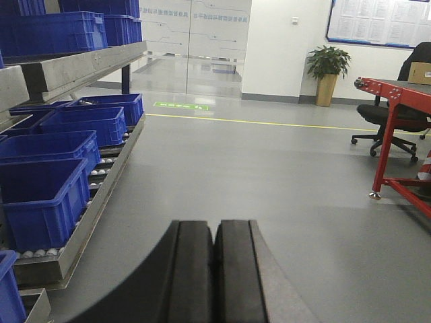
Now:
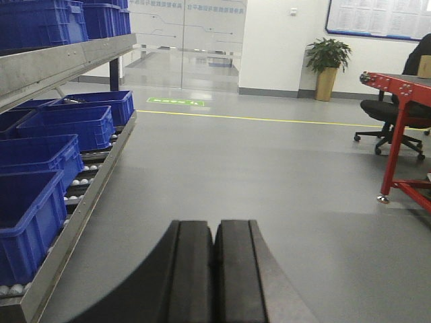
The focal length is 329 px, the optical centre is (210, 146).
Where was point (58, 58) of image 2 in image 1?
[88, 62]
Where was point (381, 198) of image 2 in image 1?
[373, 194]
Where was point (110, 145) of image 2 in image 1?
[123, 142]
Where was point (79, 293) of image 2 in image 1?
[97, 269]
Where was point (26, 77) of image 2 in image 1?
[68, 77]
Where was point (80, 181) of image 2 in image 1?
[98, 171]
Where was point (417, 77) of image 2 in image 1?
[407, 82]
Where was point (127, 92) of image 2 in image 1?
[137, 95]
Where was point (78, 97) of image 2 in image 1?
[92, 99]
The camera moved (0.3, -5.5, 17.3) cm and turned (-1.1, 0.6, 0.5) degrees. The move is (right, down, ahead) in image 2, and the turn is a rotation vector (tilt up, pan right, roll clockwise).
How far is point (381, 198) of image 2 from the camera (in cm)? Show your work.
In image 1: (373, 194)
Lens distortion: small
With the camera's turn undone = (373, 194) rotated by (1.1, -0.6, -0.5) degrees = (369, 186)
Shift in x = 369 - 381 = -12 px
Pixels from centre = 369 - 210 = 159 px
Depth = (focal length · move right - pixels from centre · move ahead) / shift = (329 · 0.3 - 159 · 17.3) / (-12) = (98.7 - 2750.7) / (-12) = -2652 / (-12) = 221.0 cm
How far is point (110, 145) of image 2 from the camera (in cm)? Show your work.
In image 1: (123, 142)
Lens distortion: small
With the camera's turn undone = (123, 142) rotated by (1.1, -0.6, -0.5) degrees = (119, 136)
Shift in x = 119 - 110 = 9 px, too small to triangulate
Depth by eye ≈ 181.6 cm
